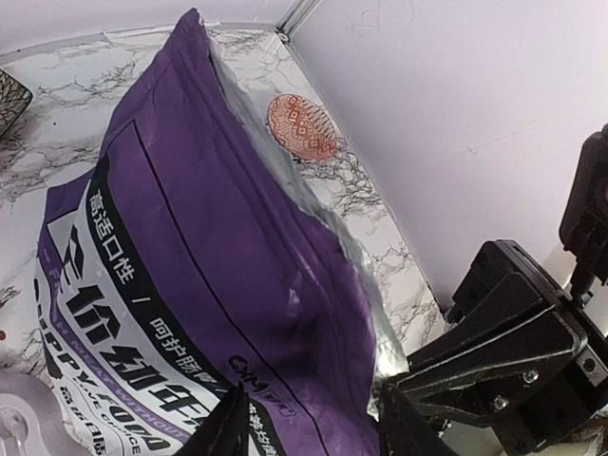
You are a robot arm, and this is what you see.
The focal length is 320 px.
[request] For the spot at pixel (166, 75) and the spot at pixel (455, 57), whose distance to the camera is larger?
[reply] The spot at pixel (455, 57).
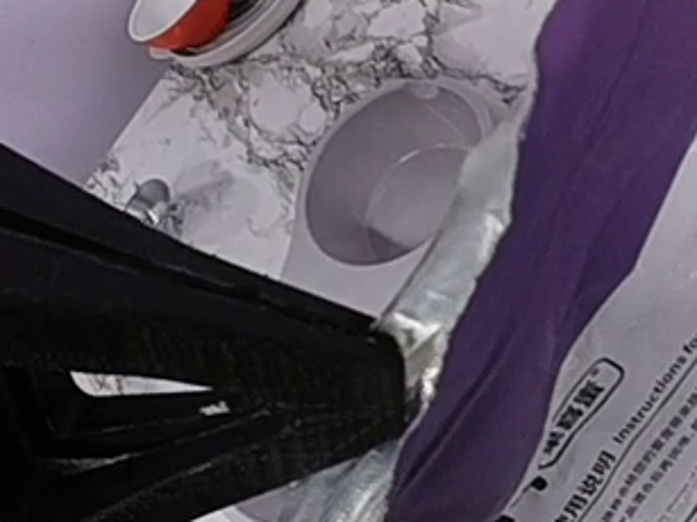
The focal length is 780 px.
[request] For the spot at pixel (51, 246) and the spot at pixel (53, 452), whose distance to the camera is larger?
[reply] The spot at pixel (53, 452).
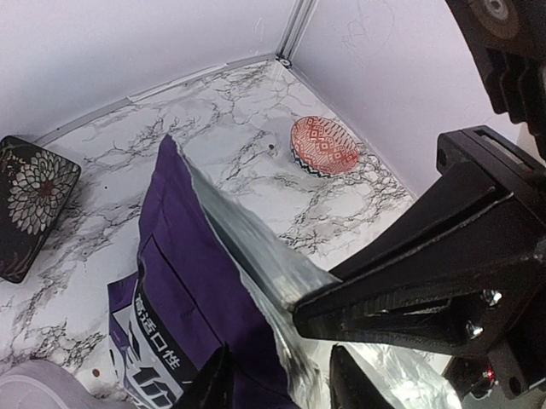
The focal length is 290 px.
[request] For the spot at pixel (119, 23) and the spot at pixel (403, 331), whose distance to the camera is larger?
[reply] The spot at pixel (119, 23).
